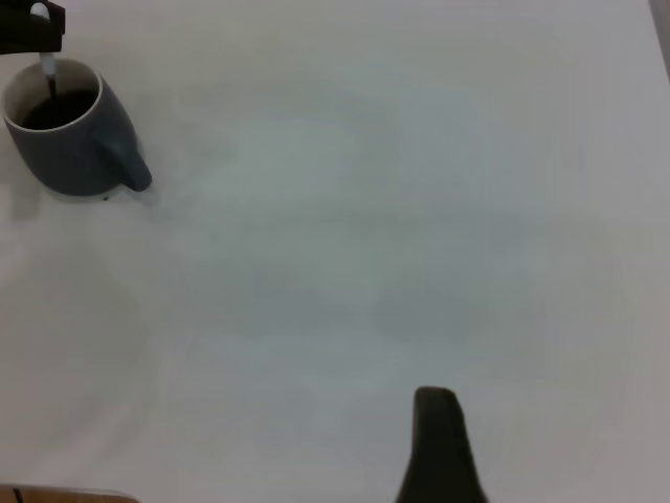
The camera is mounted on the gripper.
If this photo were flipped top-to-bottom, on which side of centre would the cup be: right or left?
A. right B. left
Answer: B
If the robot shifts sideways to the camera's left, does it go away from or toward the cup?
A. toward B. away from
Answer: A
